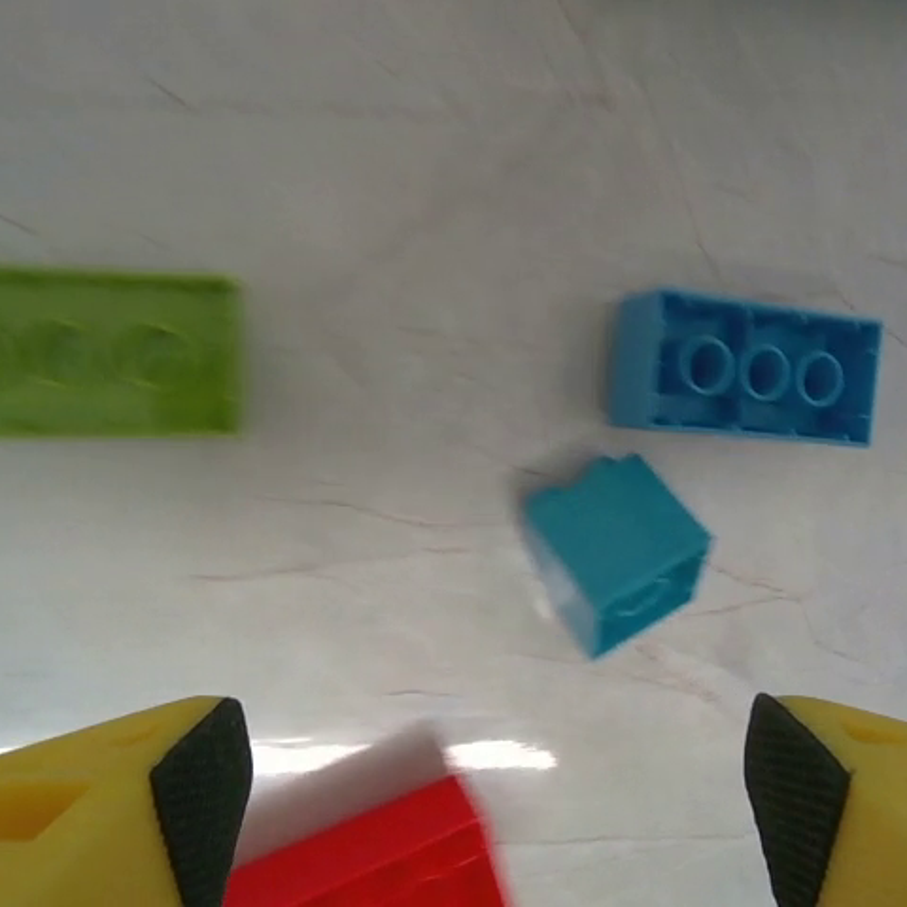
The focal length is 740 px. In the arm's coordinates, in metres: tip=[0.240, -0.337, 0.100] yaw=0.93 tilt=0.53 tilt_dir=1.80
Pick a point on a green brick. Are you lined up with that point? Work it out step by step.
Green brick: at (67, 350)
Spot straight below the gripper: (367, 592)
Error right in the image ≈ -0.058 m
Error up in the image ≈ 0.054 m
Image right, in the arm's axes = (cos(yaw), sin(yaw)) = (cos(0.93), sin(0.93)) = (0.598, 0.802)
Image up, in the arm's axes = (-sin(yaw), cos(yaw)) = (-0.802, 0.598)
Move = error right · image right + error up · image up = -0.058 · (0.598, 0.802) + 0.054 · (-0.802, 0.598) = (-0.078, -0.014) m
Goal = tip + move = (0.240, -0.337) + (-0.078, -0.014) = (0.162, -0.351) m
Distance to move = √((-0.078)² + (-0.014)²) = 0.079 m
Lined up (within 0.02 m)? 0.079 ≥ 0.02, so no
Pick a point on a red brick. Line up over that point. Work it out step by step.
Red brick: at (380, 851)
Spot straight below the gripper: (367, 592)
Error right in the image ≈ -0.002 m
Error up in the image ≈ -0.051 m
Image right, in the arm's axes = (cos(yaw), sin(yaw)) = (cos(0.93), sin(0.93)) = (0.598, 0.802)
Image up, in the arm's axes = (-sin(yaw), cos(yaw)) = (-0.802, 0.598)
Move = error right · image right + error up · image up = -0.002 · (0.598, 0.802) + (-0.051) · (-0.802, 0.598) = (0.040, -0.032) m
Goal = tip + move = (0.240, -0.337) + (0.040, -0.032) = (0.280, -0.369) m
Distance to move = √(0.040² + (-0.032)²) = 0.051 m
Lined up already (within 0.02 m)? 0.051 ≥ 0.02, so no
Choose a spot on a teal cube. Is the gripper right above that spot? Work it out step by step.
Teal cube: at (616, 554)
Spot straight below the gripper: (367, 592)
Error right in the image ≈ 0.049 m
Error up in the image ≈ 0.010 m
Image right, in the arm's axes = (cos(yaw), sin(yaw)) = (cos(0.93), sin(0.93)) = (0.598, 0.802)
Image up, in the arm's axes = (-sin(yaw), cos(yaw)) = (-0.802, 0.598)
Move = error right · image right + error up · image up = 0.049 · (0.598, 0.802) + 0.010 · (-0.802, 0.598) = (0.021, 0.045) m
Goal = tip + move = (0.240, -0.337) + (0.021, 0.045) = (0.261, -0.292) m
Distance to move = √(0.021² + 0.045²) = 0.050 m
Lined up (within 0.02 m)? 0.050 ≥ 0.02, so no
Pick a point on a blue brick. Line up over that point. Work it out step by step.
Blue brick: at (749, 371)
Spot straight below the gripper: (367, 592)
Error right in the image ≈ 0.089 m
Error up in the image ≈ 0.050 m
Image right, in the arm's axes = (cos(yaw), sin(yaw)) = (cos(0.93), sin(0.93)) = (0.598, 0.802)
Image up, in the arm's axes = (-sin(yaw), cos(yaw)) = (-0.802, 0.598)
Move = error right · image right + error up · image up = 0.089 · (0.598, 0.802) + 0.050 · (-0.802, 0.598) = (0.013, 0.101) m
Goal = tip + move = (0.240, -0.337) + (0.013, 0.101) = (0.253, -0.236) m
Distance to move = √(0.013² + 0.101²) = 0.102 m
Lined up already (within 0.02 m)? 0.102 ≥ 0.02, so no
